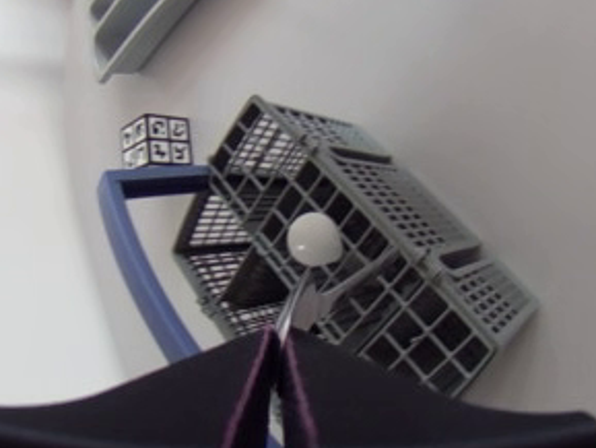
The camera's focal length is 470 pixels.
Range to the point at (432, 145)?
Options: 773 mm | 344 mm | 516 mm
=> 344 mm
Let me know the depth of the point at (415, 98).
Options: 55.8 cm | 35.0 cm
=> 35.0 cm
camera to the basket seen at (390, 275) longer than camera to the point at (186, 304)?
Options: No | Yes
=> No
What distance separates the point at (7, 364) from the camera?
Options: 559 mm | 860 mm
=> 559 mm
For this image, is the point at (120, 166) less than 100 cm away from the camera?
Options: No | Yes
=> Yes
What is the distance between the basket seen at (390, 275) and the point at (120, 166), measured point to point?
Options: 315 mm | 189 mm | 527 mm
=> 527 mm
